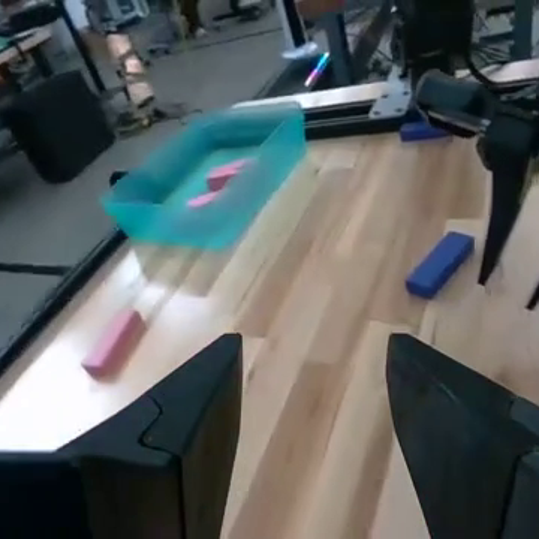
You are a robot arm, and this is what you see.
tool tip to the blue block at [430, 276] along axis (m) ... 0.292
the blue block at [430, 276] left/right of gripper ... right
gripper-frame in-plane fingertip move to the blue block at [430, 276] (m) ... right: 0.121, then down: 0.088
